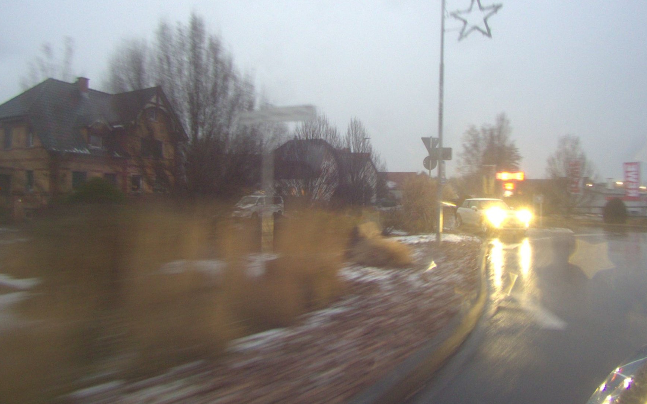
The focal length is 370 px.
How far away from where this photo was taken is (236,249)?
9291 millimetres

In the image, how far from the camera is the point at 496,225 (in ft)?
47.6

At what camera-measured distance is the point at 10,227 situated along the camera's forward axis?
17.8ft

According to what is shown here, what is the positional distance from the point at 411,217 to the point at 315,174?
10.1m

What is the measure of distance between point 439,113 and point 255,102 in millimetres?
5364

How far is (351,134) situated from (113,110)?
59.2 feet

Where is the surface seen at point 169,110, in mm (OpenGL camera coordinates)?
(-4248, 2434, -10177)

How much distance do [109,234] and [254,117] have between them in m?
2.93

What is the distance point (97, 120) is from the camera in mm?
10081

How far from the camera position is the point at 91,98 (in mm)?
9948

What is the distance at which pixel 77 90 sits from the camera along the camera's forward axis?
1067cm

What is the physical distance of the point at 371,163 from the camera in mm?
25723

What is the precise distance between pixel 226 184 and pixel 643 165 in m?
49.3

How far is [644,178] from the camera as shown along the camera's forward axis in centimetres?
4117

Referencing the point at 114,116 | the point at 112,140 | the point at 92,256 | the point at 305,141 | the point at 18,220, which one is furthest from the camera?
the point at 305,141

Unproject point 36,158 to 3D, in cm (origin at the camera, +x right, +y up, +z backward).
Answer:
(-754, 110, -978)

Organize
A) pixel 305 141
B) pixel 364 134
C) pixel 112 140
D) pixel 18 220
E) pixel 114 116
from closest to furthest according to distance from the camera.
pixel 18 220 → pixel 114 116 → pixel 112 140 → pixel 305 141 → pixel 364 134

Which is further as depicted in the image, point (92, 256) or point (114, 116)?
point (114, 116)

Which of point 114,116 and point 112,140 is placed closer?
point 114,116

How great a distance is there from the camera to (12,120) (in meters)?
9.74

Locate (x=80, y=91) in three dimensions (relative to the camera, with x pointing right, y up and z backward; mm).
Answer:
(-6631, 2919, -10067)

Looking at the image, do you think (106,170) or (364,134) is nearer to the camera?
(106,170)

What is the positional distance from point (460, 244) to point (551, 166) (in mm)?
21762
